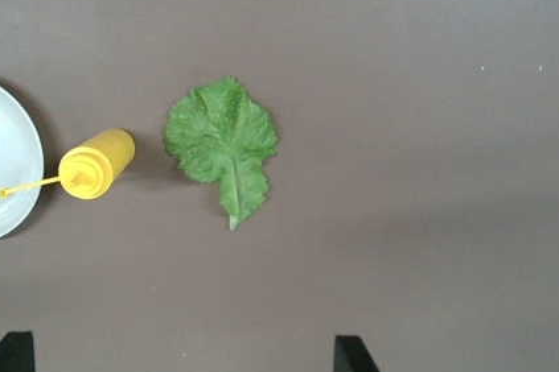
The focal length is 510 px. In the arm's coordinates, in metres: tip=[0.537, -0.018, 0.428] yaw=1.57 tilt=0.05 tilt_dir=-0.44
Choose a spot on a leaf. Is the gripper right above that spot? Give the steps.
Leaf: pixel (221, 136)
Where the gripper would land: (216, 158)
Offset right in the image ≈ 0.006 m
Offset up in the image ≈ 0.024 m
Image right, in the arm's axes = (cos(yaw), sin(yaw)) = (cos(1.57), sin(1.57)) = (0.001, 1.000)
Image up, in the arm's axes = (-sin(yaw), cos(yaw)) = (-1.000, 0.001)
Move = offset right · image right + offset up · image up = 0.006 · (0.001, 1.000) + 0.024 · (-1.000, 0.001) = (-0.024, 0.006) m
Target = tip + move = (0.537, -0.018) + (-0.024, 0.006) = (0.513, -0.012) m
Length of the move = √((-0.024)² + 0.006²) = 0.025 m
Lined up (within 0.02 m)? 0.025 ≥ 0.02, so no
